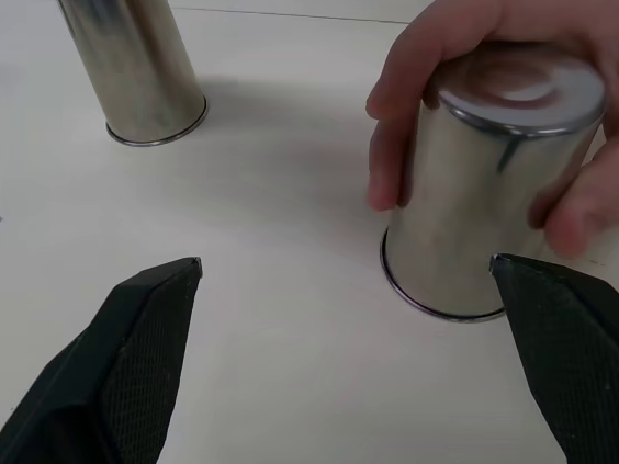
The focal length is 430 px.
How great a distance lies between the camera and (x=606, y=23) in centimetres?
12.5

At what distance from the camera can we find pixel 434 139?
0.134 meters

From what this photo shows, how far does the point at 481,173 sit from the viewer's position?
0.424ft

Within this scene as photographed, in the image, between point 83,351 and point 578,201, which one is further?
point 578,201

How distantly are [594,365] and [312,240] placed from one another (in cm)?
14.1

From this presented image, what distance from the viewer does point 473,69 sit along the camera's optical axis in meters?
0.131

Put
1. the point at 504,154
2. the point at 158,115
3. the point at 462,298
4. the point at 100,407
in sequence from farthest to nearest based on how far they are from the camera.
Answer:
1. the point at 158,115
2. the point at 462,298
3. the point at 504,154
4. the point at 100,407

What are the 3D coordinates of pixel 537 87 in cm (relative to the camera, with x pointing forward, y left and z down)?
(12.5, -6.6, -4.2)

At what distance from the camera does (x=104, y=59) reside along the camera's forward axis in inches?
8.61

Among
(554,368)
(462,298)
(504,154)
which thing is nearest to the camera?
(554,368)

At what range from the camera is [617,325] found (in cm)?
6.6

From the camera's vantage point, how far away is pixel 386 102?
0.458 feet

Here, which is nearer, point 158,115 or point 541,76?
point 541,76

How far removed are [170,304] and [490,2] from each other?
0.392 ft

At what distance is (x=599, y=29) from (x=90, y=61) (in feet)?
0.729

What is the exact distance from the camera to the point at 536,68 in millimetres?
130

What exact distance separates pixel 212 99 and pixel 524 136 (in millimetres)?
211

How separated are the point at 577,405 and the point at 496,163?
7.3 cm

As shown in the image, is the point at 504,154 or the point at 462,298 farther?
the point at 462,298

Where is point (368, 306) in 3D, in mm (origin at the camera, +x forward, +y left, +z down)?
(179, -24, 31)

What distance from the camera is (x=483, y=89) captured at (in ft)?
0.413

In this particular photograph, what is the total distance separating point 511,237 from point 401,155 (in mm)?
46

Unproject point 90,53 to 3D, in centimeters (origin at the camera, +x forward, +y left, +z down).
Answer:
(21.7, 11.2, -9.1)
